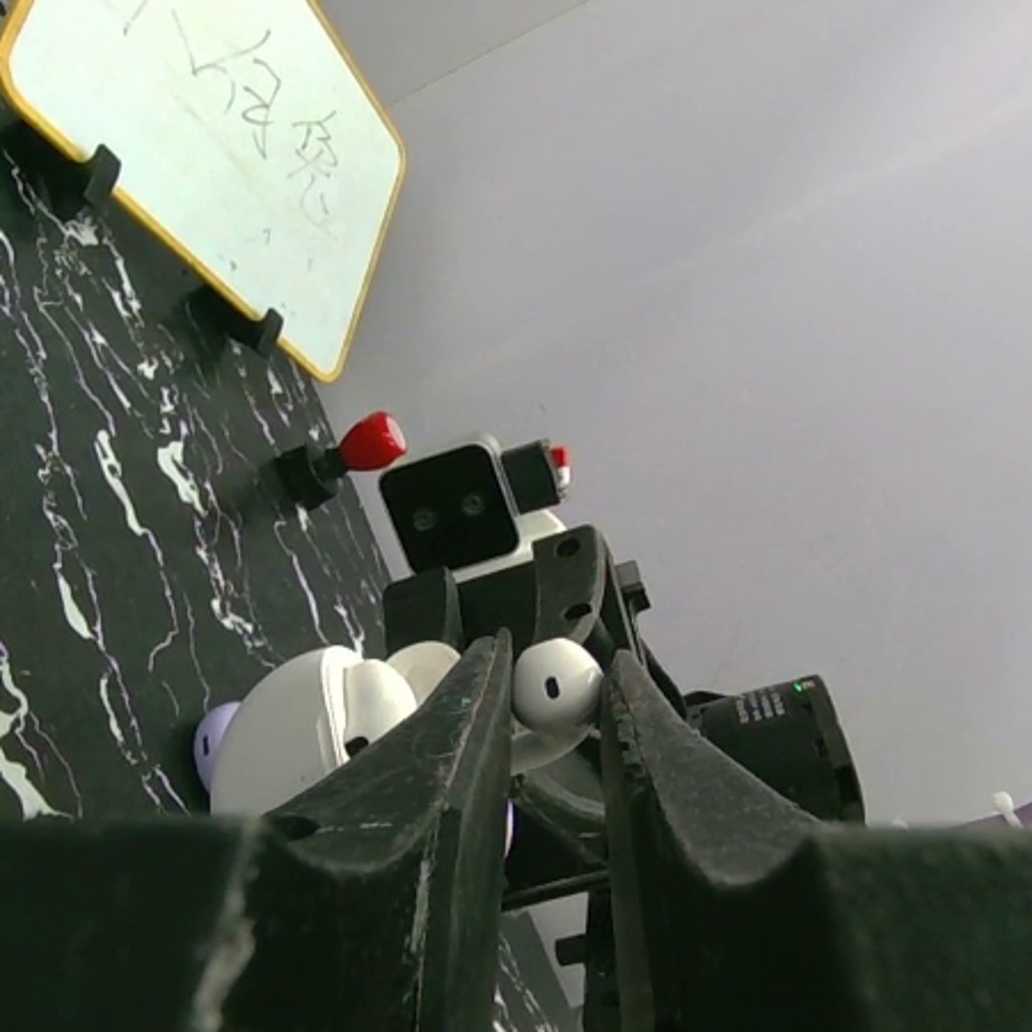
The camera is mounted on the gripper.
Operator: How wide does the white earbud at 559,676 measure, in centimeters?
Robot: roughly 1.1 centimeters
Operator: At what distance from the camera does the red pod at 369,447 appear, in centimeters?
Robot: The depth is 56.5 centimeters.
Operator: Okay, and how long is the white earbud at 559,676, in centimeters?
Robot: It comes to about 1.9 centimeters.
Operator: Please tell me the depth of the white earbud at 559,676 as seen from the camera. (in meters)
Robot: Estimated at 0.129 meters.
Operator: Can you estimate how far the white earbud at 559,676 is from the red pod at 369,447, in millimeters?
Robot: I'd say 461 millimeters.
